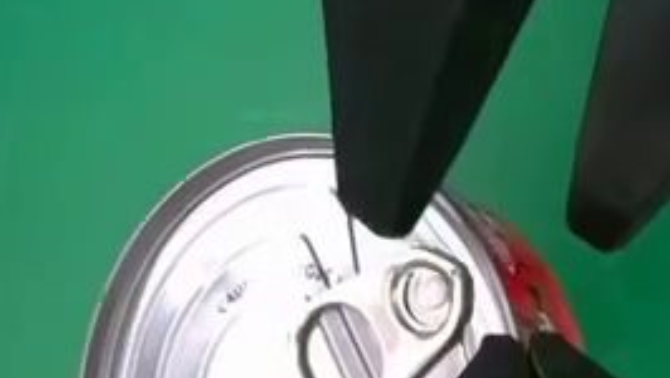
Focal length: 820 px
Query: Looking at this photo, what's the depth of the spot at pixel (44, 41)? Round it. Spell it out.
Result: Twenty-four centimetres.
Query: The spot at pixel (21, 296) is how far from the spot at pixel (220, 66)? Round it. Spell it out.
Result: Eight centimetres.
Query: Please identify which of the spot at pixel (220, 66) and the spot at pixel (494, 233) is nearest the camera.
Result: The spot at pixel (494, 233).
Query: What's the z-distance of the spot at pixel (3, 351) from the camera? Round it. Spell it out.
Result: Nineteen centimetres.
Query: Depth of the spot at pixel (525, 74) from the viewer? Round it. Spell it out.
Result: Twenty-one centimetres.
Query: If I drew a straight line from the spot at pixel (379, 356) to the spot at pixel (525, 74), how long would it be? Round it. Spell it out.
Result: Twelve centimetres.
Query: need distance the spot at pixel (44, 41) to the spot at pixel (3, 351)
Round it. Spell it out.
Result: Nine centimetres.
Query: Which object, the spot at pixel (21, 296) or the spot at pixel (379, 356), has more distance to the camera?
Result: The spot at pixel (21, 296).
